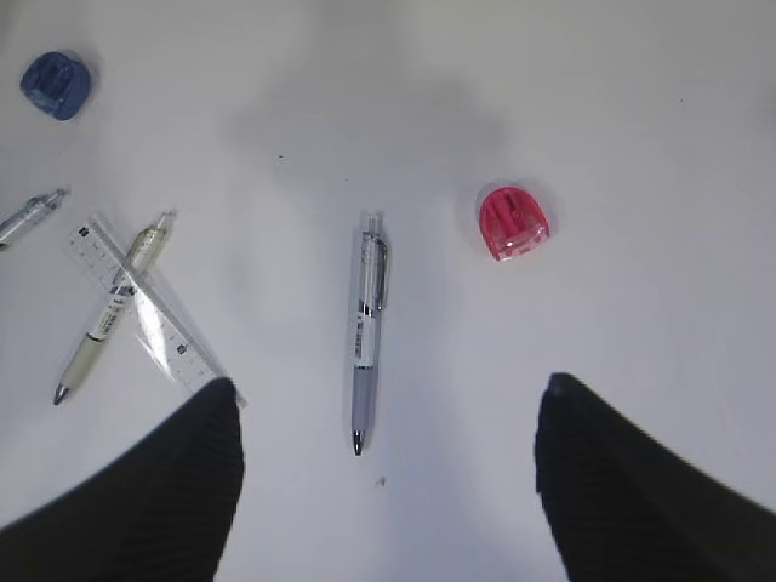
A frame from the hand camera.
<question>How far off is the blue sharpener from the hand's fingertips? Round it. Tell me briefly.</question>
<answer>Approximately 38cm.</answer>
<question>Give the distance from the end effector fingertips to the pen located at (372, 245). Round it. Answer in a sentence.</question>
<answer>The gap is 25cm.</answer>
